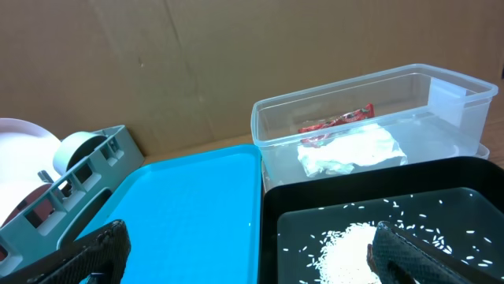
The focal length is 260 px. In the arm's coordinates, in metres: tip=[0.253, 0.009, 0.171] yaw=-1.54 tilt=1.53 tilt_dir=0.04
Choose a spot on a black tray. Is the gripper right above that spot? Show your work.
Black tray: pixel (465, 172)
Where the gripper would land: below the picture
Gap right in the picture ≈ 0.230 m
Gap up in the picture ≈ 0.193 m
Picture right, in the arm's axes = (cos(yaw), sin(yaw)) = (cos(-1.54), sin(-1.54)) = (0.031, -1.000)
Picture up, in the arm's axes = (-sin(yaw), cos(yaw)) = (1.000, 0.031)
Move = gap right × picture right + gap up × picture up = 0.230 × (0.031, -1.000) + 0.193 × (1.000, 0.031) = (0.200, -0.224) m
Goal = tip + move = (0.253, 0.009) + (0.200, -0.224) = (0.453, -0.215) m
Distance to move = √(0.200² + (-0.224)²) = 0.300 m
Lined up (within 0.02 m)? 0.300 ≥ 0.02, so no
